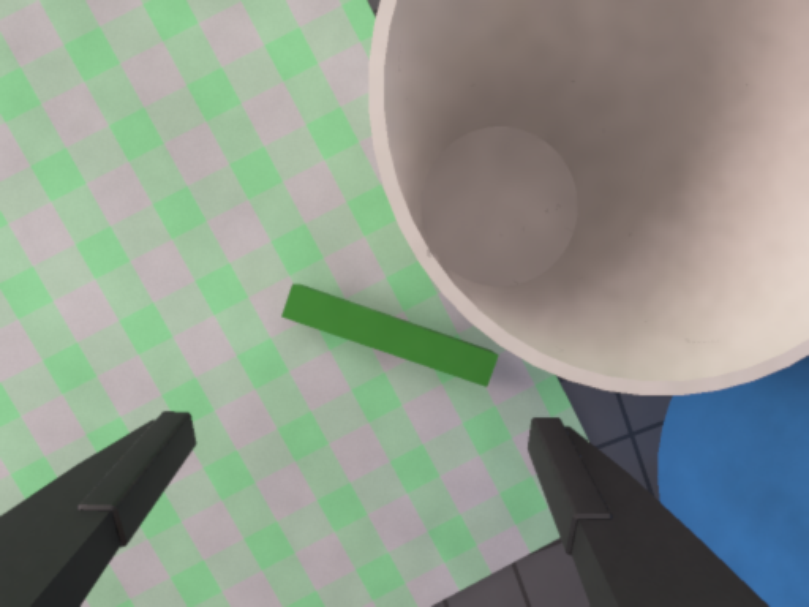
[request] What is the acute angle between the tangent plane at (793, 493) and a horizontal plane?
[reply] 90°
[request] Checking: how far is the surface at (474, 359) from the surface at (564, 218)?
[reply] 5.4 centimeters
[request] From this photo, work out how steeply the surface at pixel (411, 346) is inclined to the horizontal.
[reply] 0°
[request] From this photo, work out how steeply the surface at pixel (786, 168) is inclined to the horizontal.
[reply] 83°
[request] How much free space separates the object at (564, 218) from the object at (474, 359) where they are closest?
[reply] 1.7 centimeters
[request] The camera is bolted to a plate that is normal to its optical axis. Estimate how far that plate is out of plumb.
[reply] 86°
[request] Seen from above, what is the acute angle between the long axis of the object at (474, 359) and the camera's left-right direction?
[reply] 19°
